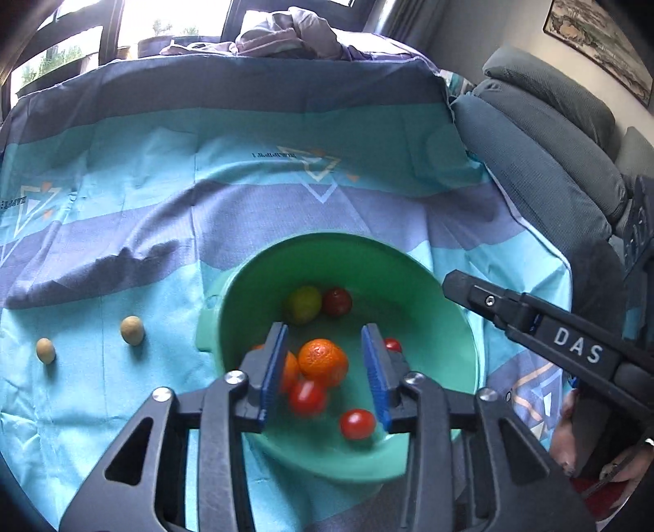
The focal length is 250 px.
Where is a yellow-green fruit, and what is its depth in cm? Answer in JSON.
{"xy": [303, 304], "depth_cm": 23.0}
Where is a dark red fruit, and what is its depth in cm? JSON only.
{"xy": [337, 302], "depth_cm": 24.3}
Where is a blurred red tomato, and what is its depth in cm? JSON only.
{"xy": [307, 398], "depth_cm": 16.5}
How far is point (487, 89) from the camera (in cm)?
60.6
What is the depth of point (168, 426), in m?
0.051
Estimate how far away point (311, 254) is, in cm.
22.8
